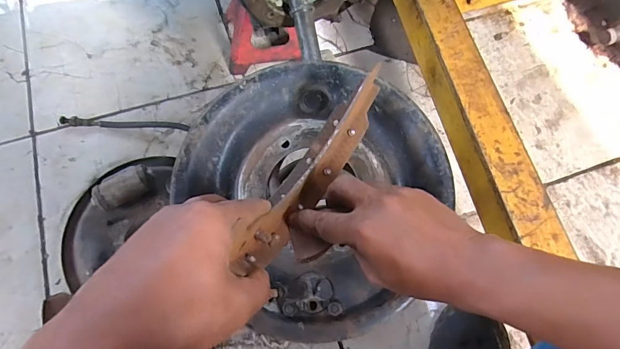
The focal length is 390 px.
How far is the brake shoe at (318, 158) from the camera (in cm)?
33.7
